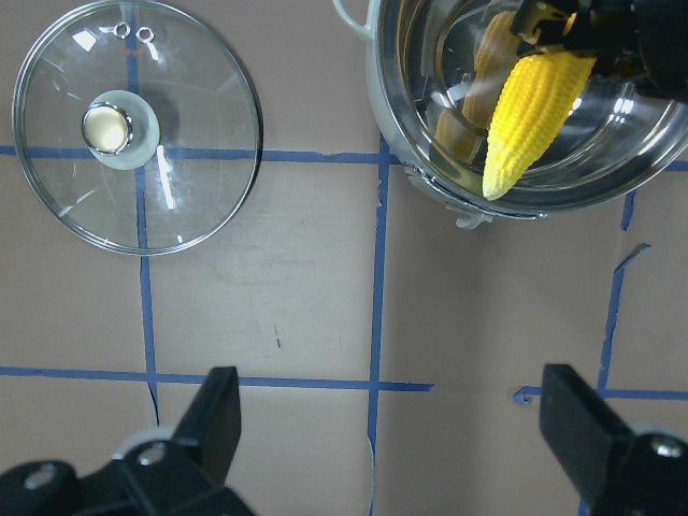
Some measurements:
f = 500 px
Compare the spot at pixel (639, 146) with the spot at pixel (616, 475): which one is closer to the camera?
spot at pixel (616, 475)
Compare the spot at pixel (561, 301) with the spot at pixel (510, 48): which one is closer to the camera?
spot at pixel (510, 48)
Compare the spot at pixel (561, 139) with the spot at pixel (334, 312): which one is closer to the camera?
spot at pixel (561, 139)
